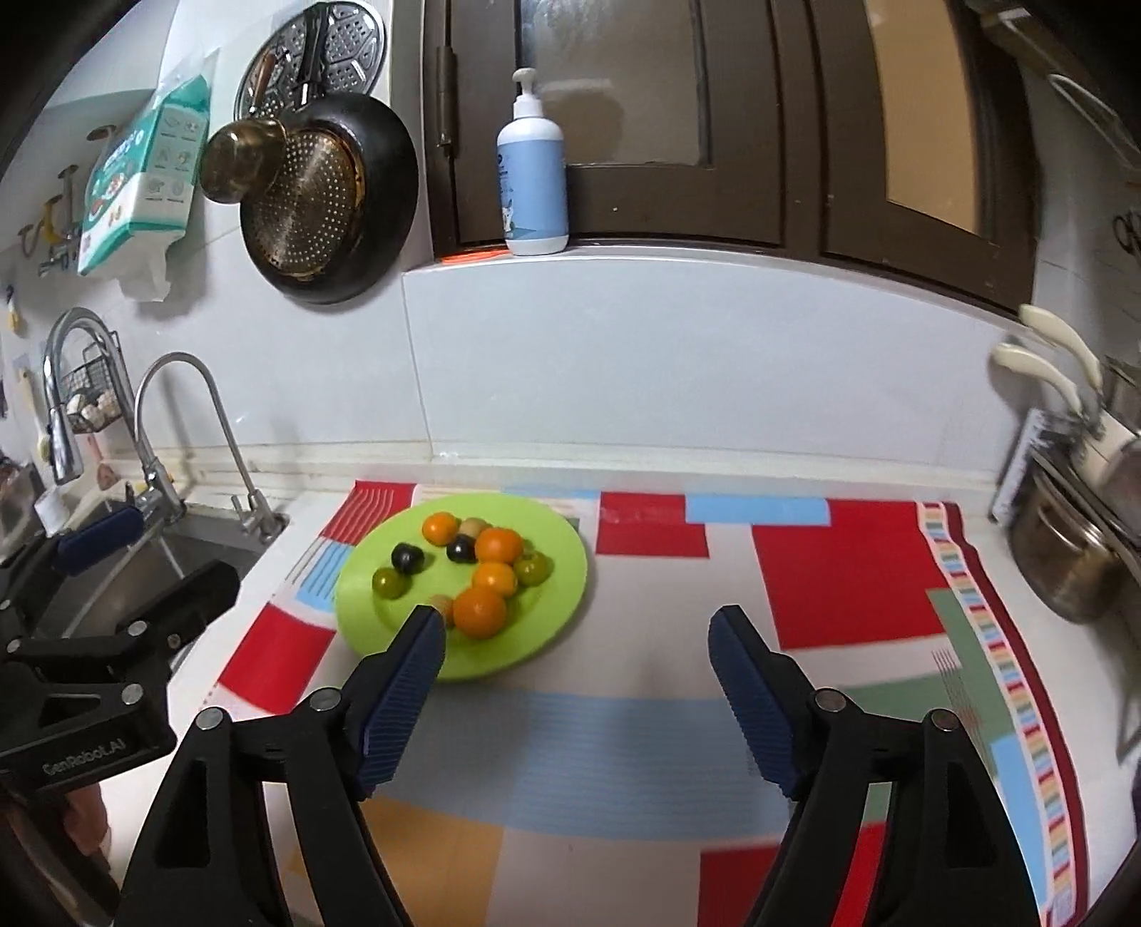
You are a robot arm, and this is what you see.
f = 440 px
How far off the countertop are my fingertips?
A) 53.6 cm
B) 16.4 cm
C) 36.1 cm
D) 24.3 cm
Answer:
B
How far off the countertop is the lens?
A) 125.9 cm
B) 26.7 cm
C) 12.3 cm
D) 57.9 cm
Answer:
B
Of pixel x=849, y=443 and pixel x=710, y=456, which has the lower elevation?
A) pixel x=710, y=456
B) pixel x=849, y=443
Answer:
A
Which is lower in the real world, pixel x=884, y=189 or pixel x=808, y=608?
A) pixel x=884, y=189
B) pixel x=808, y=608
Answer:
B
